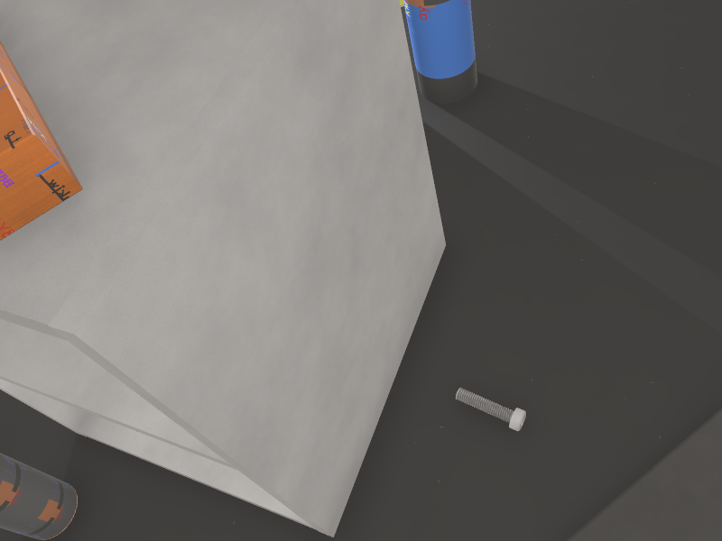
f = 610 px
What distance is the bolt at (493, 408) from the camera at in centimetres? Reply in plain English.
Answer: The bolt at (493, 408) sits about 53.1 centimetres away.
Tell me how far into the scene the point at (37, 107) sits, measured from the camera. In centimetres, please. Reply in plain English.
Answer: It's roughly 31.3 centimetres from the lens.
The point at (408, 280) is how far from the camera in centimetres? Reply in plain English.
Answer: Roughly 56.4 centimetres from the viewpoint.
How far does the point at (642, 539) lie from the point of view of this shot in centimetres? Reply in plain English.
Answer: Close to 45.2 centimetres.
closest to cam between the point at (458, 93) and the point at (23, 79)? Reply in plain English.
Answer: The point at (23, 79) is closer to the camera.
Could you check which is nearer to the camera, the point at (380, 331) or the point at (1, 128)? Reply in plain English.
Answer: The point at (1, 128).
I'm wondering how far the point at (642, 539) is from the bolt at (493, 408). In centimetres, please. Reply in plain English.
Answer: Best guess: 14.6 centimetres.
